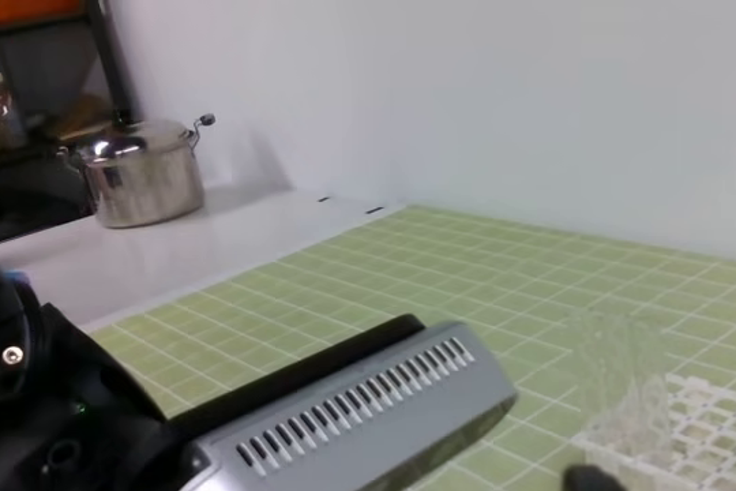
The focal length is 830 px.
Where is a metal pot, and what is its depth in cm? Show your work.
Pixel: (141, 171)
Edges: (141, 123), (155, 221)
Size in pixels = √((155 - 141)² + (221 - 123)²) = 99 px
Actual size ≈ 17.8 cm
Distance from the camera = focal length × actual size / size in pixels = 830 × 17.8 / 99 = 149.2 cm
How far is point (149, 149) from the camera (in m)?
1.430
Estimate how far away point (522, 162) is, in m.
1.075
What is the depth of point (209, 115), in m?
1.549
